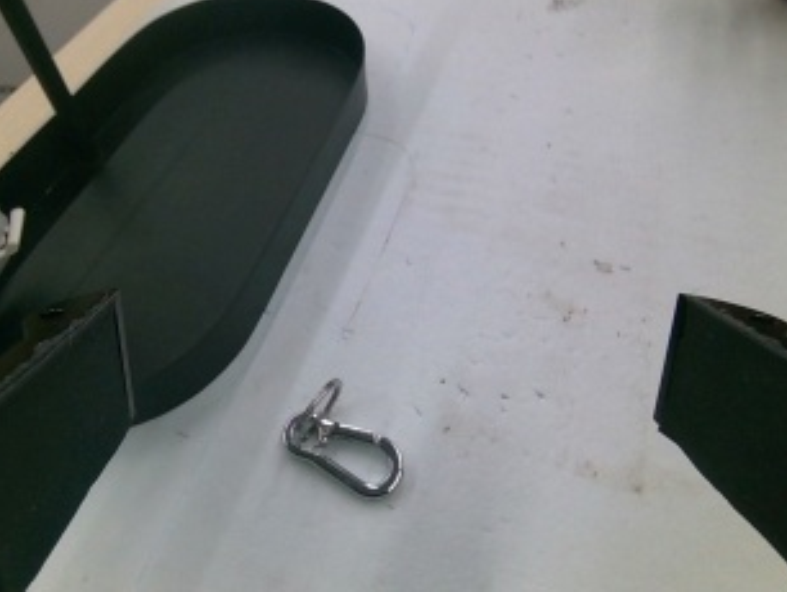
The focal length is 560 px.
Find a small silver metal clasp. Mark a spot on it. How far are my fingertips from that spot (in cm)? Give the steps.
Where the fingertips would meet: pixel (388, 314), depth ≈ 11.2 cm
Small silver metal clasp: pixel (312, 428), depth ≈ 21.8 cm
Ahead = object depth - fingertip depth = 21.8 - 11.2 = 10.6 cm
Right of the fingertips ≈ -1.9 cm
Down from the fingertips ≈ 5.1 cm
Distance = √(ahead² + right² + down²) = √(10.6² + (-1.9)² + 5.1²) = 11.9 cm
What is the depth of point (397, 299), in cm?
25.3
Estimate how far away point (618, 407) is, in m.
0.216
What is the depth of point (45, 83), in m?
0.280
